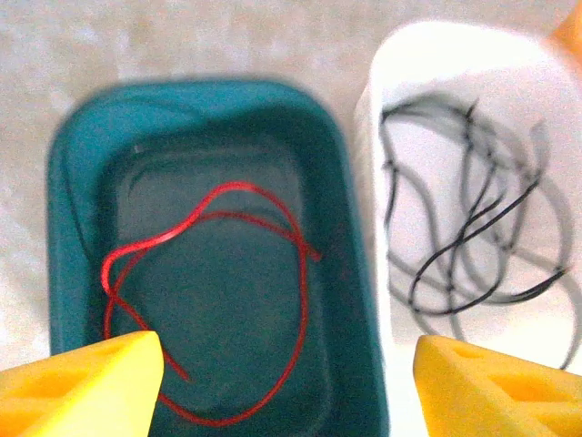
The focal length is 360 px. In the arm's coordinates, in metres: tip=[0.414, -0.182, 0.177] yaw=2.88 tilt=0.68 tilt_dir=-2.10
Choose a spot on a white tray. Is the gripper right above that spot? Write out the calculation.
White tray: pixel (368, 182)
Going straight down, the gripper lands at: (239, 314)
Offset right in the image ≈ 0.071 m
Offset up in the image ≈ 0.081 m
Image right, in the arm's axes = (cos(yaw), sin(yaw)) = (cos(2.88), sin(2.88)) = (-0.966, 0.259)
Image up, in the arm's axes = (-sin(yaw), cos(yaw)) = (-0.259, -0.966)
Move = offset right × image right + offset up × image up = 0.071 × (-0.966, 0.259) + 0.081 × (-0.259, -0.966) = (-0.090, -0.060) m
New position = tip + move = (0.414, -0.182) + (-0.090, -0.060) = (0.324, -0.242) m
Length of the move = √((-0.090)² + (-0.060)²) = 0.108 m
Lined up (within 0.02 m)? 0.108 ≥ 0.02, so no
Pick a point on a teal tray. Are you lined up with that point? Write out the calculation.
Teal tray: pixel (200, 91)
Going straight down, the gripper lands at: (239, 314)
Offset right in the image ≈ -0.030 m
Offset up in the image ≈ 0.129 m
Image right, in the arm's axes = (cos(yaw), sin(yaw)) = (cos(2.88), sin(2.88)) = (-0.966, 0.259)
Image up, in the arm's axes = (-sin(yaw), cos(yaw)) = (-0.259, -0.966)
Move = offset right × image right + offset up × image up = -0.030 × (-0.966, 0.259) + 0.129 × (-0.259, -0.966) = (-0.004, -0.132) m
New position = tip + move = (0.414, -0.182) + (-0.004, -0.132) = (0.410, -0.314) m
Length of the move = √((-0.004)² + (-0.132)²) = 0.132 m
Lined up (within 0.02 m)? 0.132 ≥ 0.02, so no
